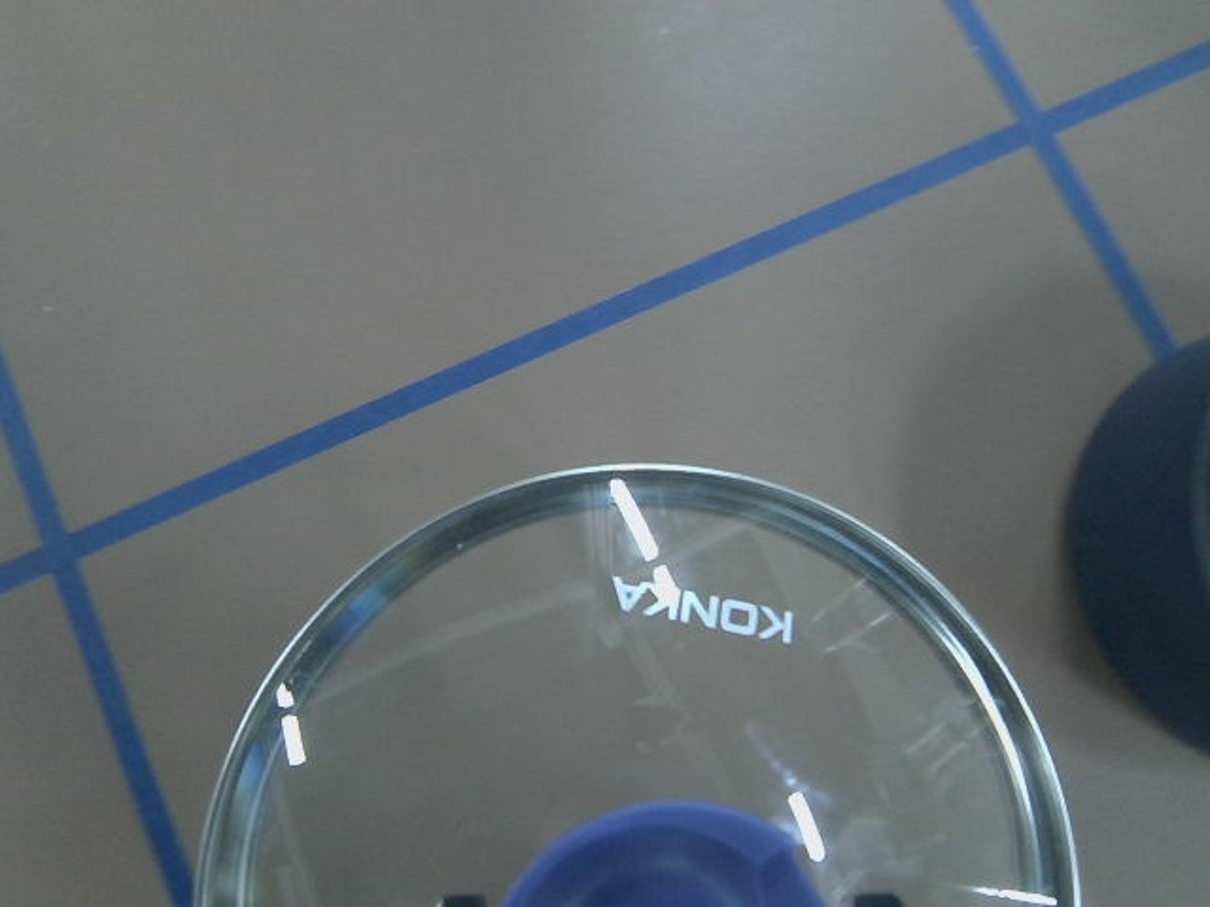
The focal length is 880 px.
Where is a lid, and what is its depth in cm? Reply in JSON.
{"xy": [753, 766], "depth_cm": 20.8}
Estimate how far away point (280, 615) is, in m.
0.314
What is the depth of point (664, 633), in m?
0.211
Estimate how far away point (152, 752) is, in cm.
30.8
